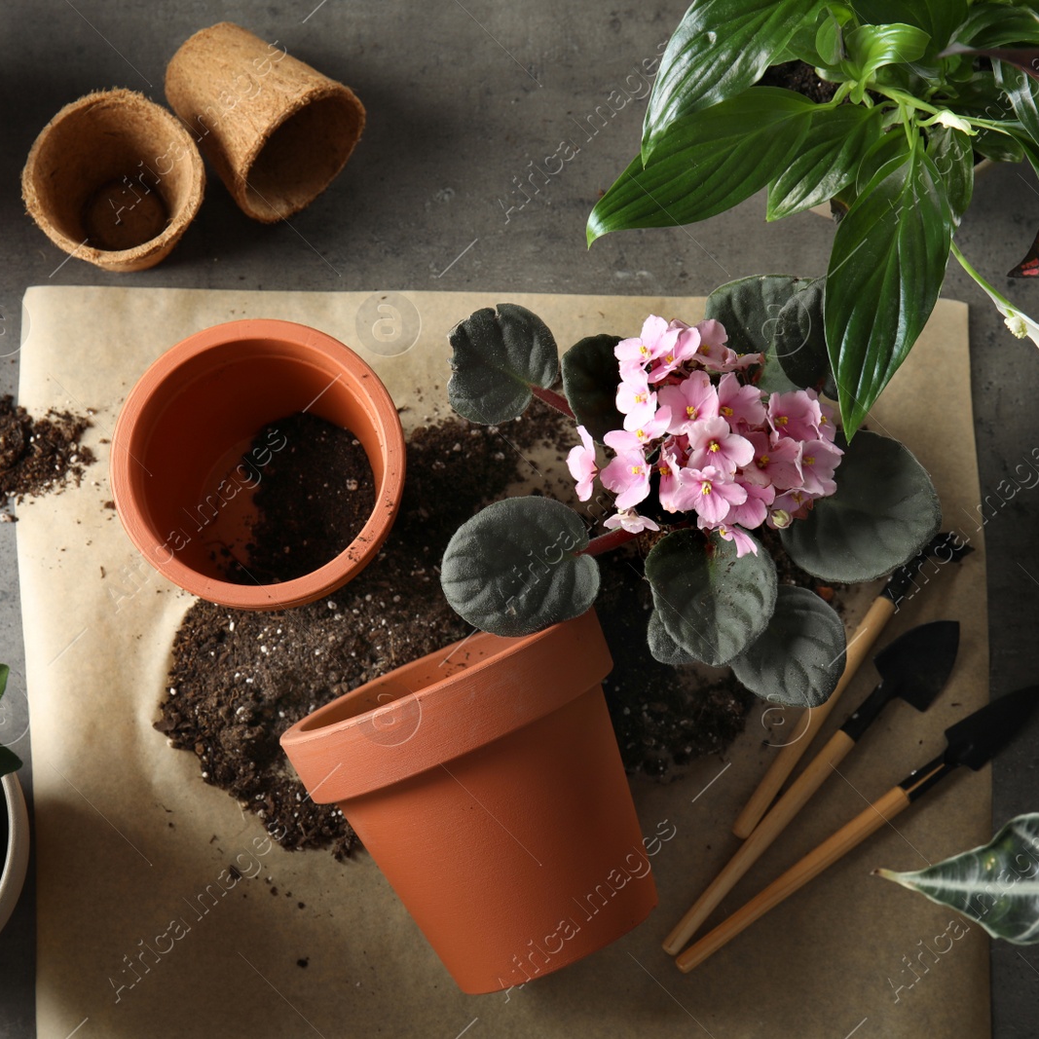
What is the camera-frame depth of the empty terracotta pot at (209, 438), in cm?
98.5
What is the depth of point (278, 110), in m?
1.035
